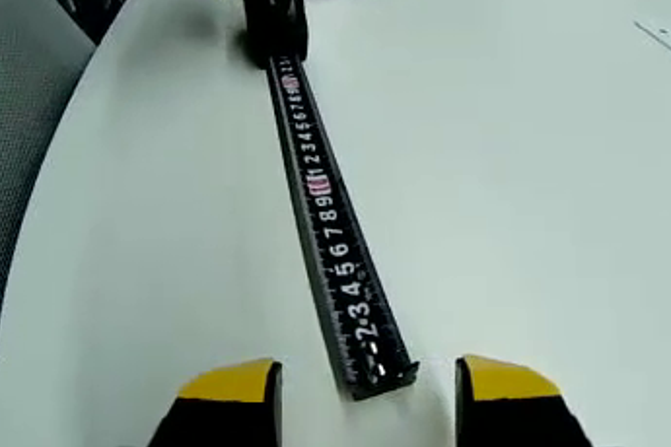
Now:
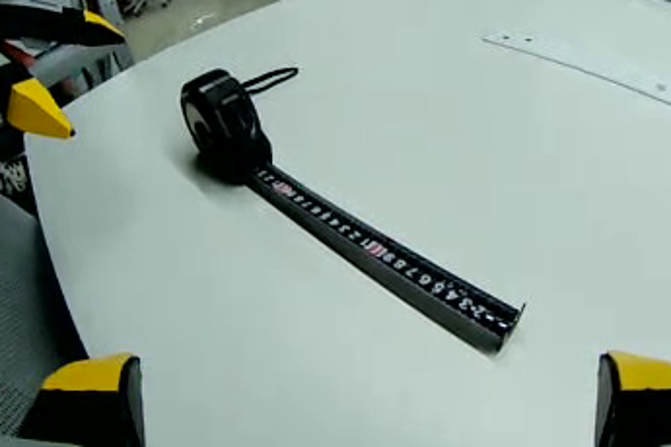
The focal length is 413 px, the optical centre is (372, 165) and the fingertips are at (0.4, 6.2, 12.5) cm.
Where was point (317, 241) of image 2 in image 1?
[279, 150]
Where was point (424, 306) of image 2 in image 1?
[314, 282]
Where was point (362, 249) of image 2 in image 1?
[304, 178]
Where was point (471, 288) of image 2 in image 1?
[380, 295]
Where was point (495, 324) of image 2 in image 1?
[374, 362]
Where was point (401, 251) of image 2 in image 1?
[342, 202]
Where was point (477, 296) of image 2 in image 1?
[379, 310]
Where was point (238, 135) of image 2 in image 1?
[269, 9]
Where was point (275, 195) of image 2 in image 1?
[278, 87]
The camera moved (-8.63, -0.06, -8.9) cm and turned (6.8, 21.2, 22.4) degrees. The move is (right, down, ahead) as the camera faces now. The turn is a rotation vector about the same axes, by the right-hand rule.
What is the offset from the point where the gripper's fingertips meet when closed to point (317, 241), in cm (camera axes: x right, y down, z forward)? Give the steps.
In image 1: (279, 150)
Lens distortion: small
Corrected for the turn = (279, 150) rotated by (-6.8, -21.2, -22.4) degrees = (109, 277)
Parallax in x = 109 - 317 = -208 px
Pixels from centre = 109 - 372 = -263 px
Depth = (focal length × move right - pixels from centre × move ahead) / parallax = (413 × (-8.63) - (-263) × (-8.9)) / (-208) = (-3564.19 - 2340.7) / (-208) = -5904.89 / (-208) = 28.4 cm
Right of the camera ≈ -3.8 cm
Down from the camera ≈ 5.4 cm
From the fingertips = (right, down, depth) - fingertips = (-3.8, 5.4, 28.4) - (0.4, 6.2, 12.5) = (-4.2, -0.8, 15.9) cm
Between the fingers? no
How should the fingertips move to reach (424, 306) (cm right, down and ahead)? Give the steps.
In image 1: (314, 282)
Lens distortion: small
Corrected for the turn = (314, 282) rotated by (-6.8, -21.2, -22.4) degrees = (210, 401)
Parallax in x = 210 - 424 = -214 px
Pixels from centre = 210 - 372 = -162 px
Depth = (focal length × move right - pixels from centre × move ahead) / parallax = (413 × (-8.63) - (-162) × (-8.9)) / (-214) = (-3564.19 - 1441.8) / (-214) = -5005.99 / (-214) = 23.4 cm
Right of the camera ≈ 3.1 cm
Down from the camera ≈ 8.4 cm
From the fingertips = (right, down, depth) - fingertips = (3.1, 8.4, 23.4) - (0.4, 6.2, 12.5) = (2.7, 2.2, 10.9) cm
Between the fingers? no
